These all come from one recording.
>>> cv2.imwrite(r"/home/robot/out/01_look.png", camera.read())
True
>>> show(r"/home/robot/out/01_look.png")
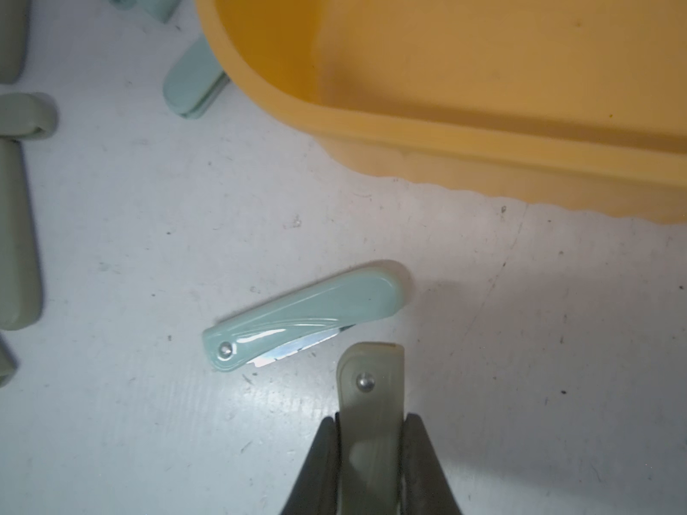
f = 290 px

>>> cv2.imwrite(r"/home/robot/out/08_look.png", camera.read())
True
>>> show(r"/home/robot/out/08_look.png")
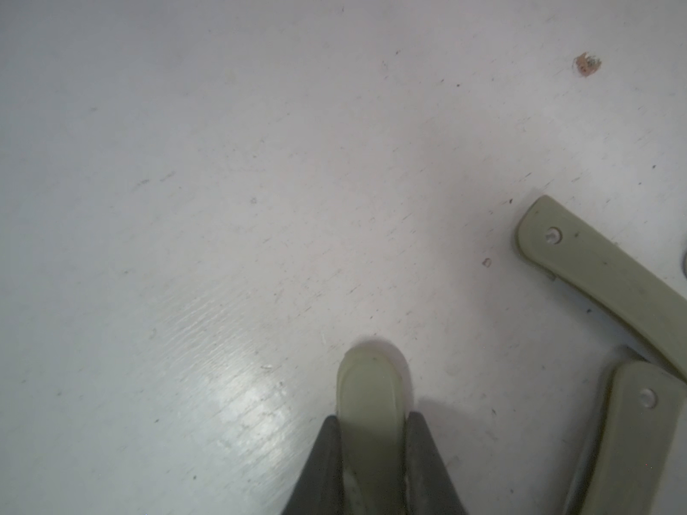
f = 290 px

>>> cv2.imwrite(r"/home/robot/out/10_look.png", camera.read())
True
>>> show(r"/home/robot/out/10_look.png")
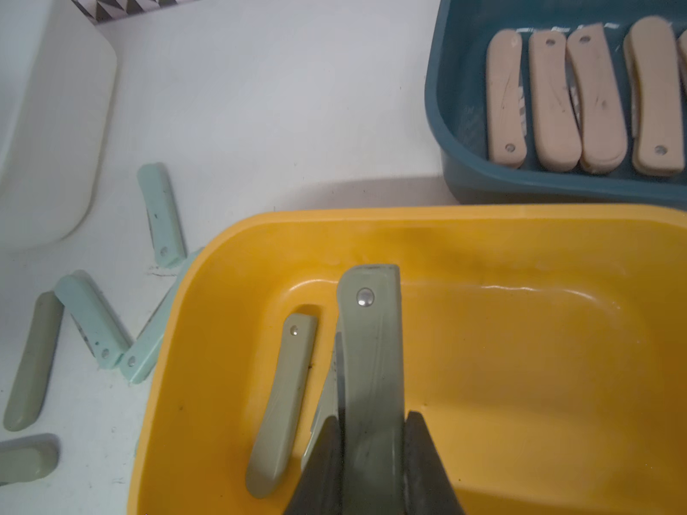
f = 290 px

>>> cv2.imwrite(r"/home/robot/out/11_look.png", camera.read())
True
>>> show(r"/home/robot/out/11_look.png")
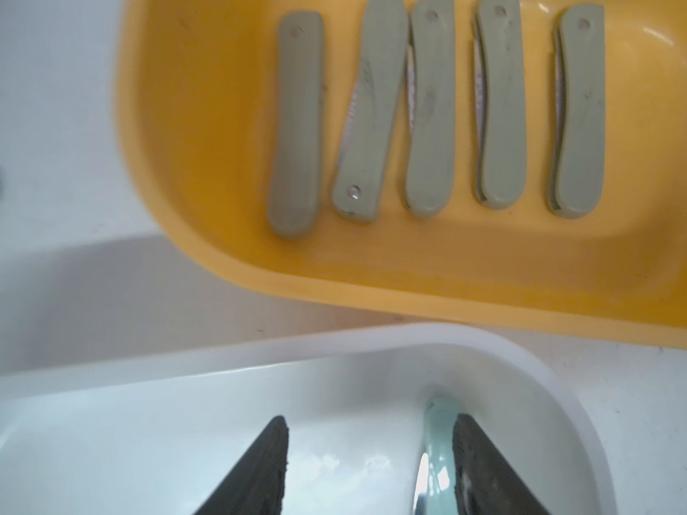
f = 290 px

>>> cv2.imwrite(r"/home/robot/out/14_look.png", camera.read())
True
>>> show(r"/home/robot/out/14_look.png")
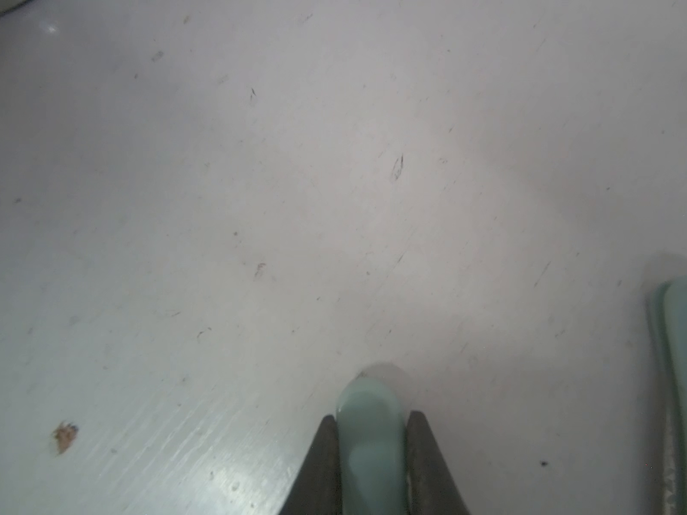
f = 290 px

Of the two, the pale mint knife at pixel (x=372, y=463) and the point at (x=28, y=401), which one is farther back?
point at (x=28, y=401)
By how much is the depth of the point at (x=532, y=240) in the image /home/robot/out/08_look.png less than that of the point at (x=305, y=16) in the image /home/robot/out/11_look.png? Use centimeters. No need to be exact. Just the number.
4
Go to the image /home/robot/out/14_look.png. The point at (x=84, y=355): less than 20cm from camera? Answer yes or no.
Yes.
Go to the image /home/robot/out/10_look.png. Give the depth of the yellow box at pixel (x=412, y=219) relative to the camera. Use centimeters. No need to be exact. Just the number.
12
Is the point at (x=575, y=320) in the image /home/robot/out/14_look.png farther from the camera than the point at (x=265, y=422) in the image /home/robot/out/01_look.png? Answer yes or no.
No.
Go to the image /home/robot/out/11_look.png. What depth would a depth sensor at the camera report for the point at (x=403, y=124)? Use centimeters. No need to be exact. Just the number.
15
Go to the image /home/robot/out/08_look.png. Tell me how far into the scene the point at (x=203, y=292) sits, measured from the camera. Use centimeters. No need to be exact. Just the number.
11
